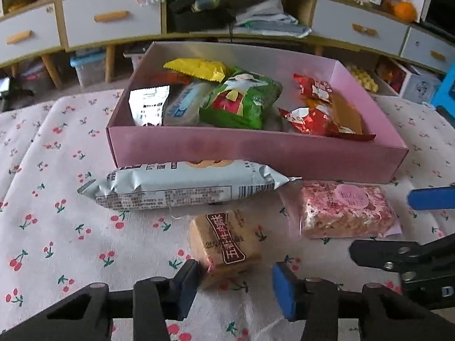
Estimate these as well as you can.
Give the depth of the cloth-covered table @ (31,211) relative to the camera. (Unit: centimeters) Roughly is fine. 18
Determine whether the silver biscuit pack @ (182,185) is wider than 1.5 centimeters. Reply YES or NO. YES
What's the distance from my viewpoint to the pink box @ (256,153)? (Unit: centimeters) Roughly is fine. 20
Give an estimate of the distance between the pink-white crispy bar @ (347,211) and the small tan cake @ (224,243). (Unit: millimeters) 87
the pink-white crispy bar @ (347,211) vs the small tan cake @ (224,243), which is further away pink-white crispy bar
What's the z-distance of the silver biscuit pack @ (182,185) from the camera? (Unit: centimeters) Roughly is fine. 17
